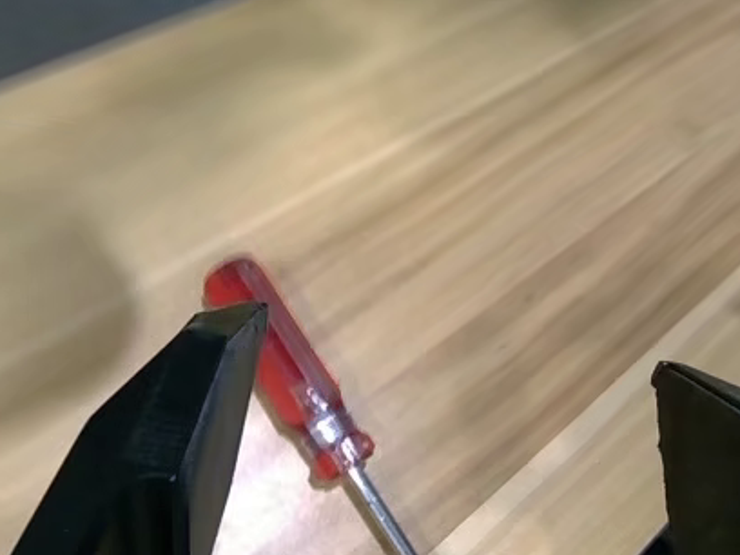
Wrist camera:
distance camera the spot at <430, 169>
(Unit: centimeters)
The spot at <430, 169> sits 31 centimeters from the camera.
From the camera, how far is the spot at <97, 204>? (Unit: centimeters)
The camera sees the spot at <97, 204> at a depth of 28 centimeters.
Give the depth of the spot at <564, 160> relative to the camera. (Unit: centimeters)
From the viewpoint of this photo, the spot at <564, 160> is 32 centimeters away.
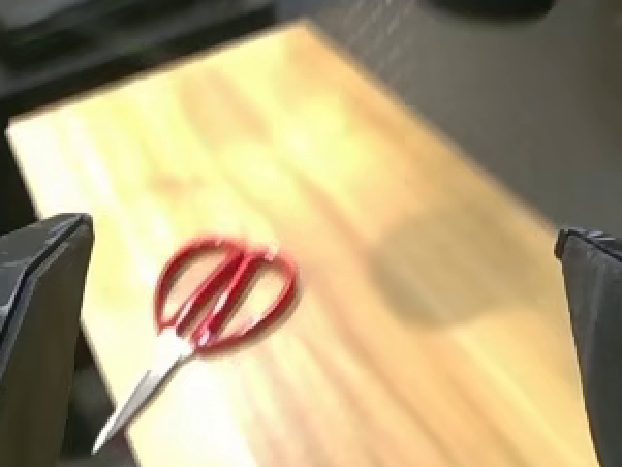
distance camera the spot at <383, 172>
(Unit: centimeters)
The spot at <383, 172> sits 59 centimeters from the camera.
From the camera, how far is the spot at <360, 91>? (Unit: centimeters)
The camera sees the spot at <360, 91> at a depth of 67 centimeters.
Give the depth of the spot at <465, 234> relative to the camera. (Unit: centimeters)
From the viewpoint of this photo, the spot at <465, 234> is 53 centimeters away.
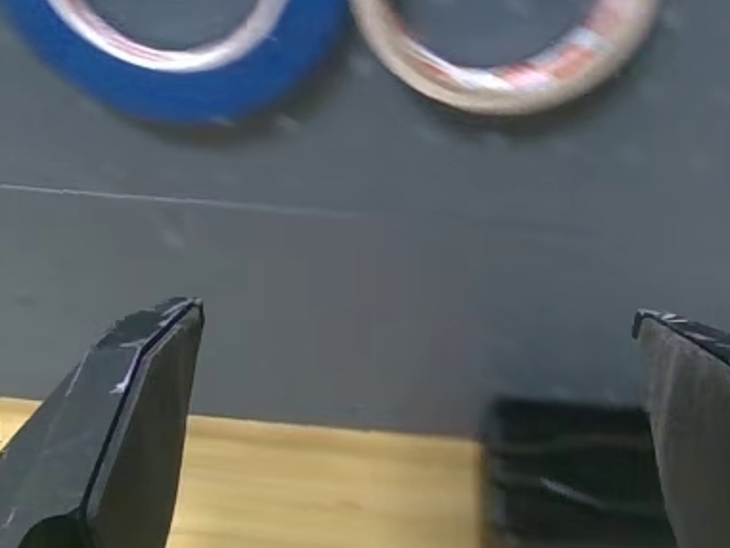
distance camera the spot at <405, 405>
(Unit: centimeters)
The spot at <405, 405> sits 36 centimeters from the camera.
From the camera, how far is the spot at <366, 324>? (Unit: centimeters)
The camera sees the spot at <366, 324> at a depth of 33 centimeters.
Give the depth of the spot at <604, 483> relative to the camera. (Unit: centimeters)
From the viewpoint of this photo, the spot at <604, 483> is 32 centimeters away.
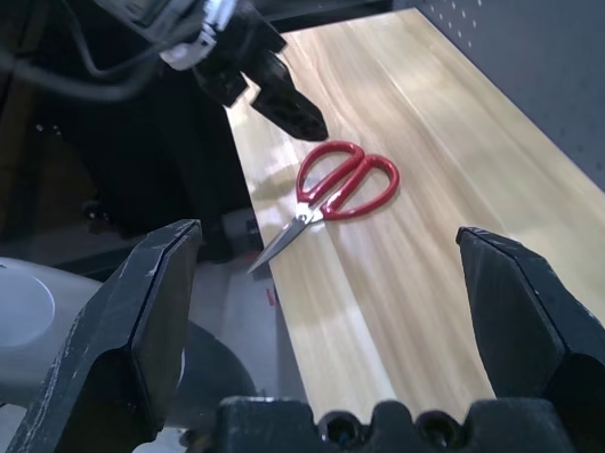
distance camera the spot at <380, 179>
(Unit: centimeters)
The spot at <380, 179> sits 40 centimeters from the camera.
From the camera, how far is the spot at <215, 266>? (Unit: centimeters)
The camera sees the spot at <215, 266> at a depth of 108 centimeters.
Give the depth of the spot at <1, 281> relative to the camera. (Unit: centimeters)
From the viewpoint of this photo, the spot at <1, 281> is 28 centimeters away.
